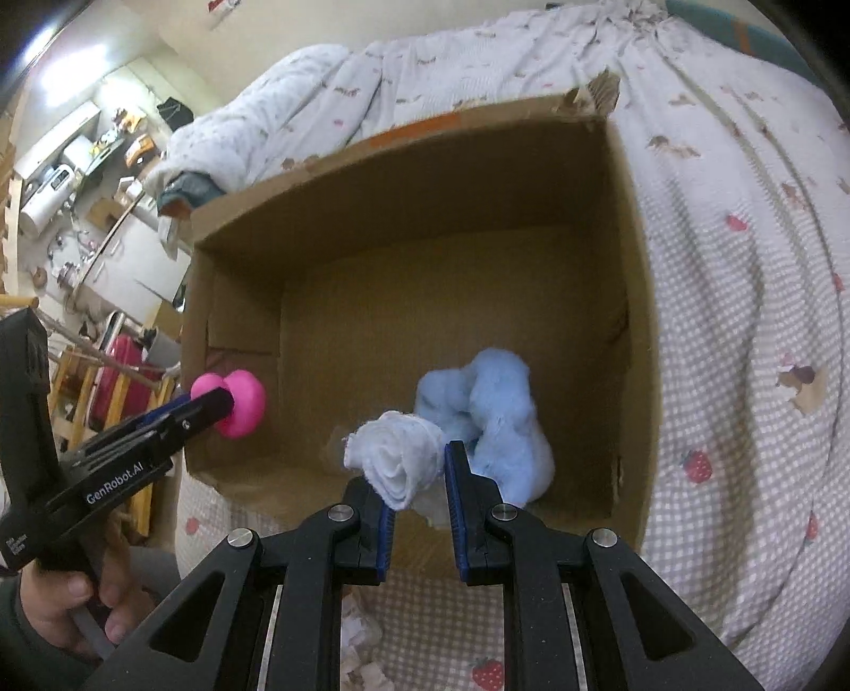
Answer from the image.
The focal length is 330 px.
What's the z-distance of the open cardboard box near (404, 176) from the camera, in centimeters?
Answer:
It's 14.7 cm away.
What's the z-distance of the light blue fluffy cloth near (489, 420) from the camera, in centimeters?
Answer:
It's 14.8 cm away.
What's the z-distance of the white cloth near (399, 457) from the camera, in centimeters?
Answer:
It's 9.7 cm away.
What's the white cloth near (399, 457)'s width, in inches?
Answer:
It measures about 1.2 in.
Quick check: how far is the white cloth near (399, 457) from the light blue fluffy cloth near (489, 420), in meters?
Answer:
They're about 0.064 m apart.
